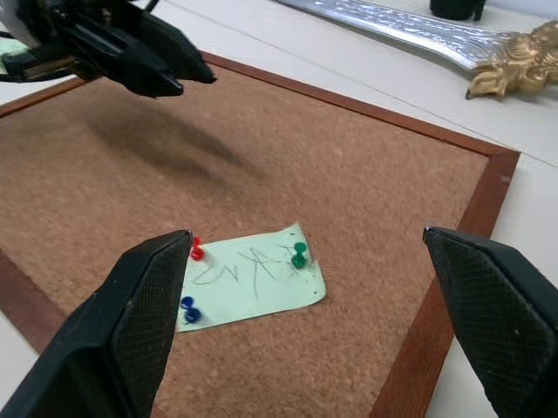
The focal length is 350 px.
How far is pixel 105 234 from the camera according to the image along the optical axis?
204 mm

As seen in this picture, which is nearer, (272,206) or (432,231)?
(432,231)

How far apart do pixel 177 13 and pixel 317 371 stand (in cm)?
57.0

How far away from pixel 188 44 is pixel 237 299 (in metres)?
0.15

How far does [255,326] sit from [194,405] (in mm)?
41

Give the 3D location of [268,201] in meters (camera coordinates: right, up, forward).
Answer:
(-0.003, 0.004, 0.223)

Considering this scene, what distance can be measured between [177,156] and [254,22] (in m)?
0.34

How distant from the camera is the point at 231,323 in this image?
0.538 feet

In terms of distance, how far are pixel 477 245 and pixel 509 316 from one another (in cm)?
1.8

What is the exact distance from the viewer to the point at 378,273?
18.3 centimetres

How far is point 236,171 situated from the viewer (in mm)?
246

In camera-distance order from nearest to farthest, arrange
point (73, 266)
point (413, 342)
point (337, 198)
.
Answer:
point (413, 342) → point (73, 266) → point (337, 198)

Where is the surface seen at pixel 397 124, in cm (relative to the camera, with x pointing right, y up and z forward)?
(10.4, 7.0, 28.6)

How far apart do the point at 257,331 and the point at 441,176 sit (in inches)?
6.67

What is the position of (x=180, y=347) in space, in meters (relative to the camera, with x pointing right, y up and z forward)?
(-0.043, -0.064, 0.156)

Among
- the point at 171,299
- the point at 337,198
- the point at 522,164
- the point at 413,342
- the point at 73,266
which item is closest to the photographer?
the point at 171,299

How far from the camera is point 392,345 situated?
15.5 centimetres

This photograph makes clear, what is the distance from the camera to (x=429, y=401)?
0.459 feet

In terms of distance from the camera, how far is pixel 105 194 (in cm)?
22.9

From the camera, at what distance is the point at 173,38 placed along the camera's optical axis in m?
0.20

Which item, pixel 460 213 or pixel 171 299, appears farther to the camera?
pixel 460 213

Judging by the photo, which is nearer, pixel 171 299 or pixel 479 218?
pixel 171 299

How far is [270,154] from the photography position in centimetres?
25.9
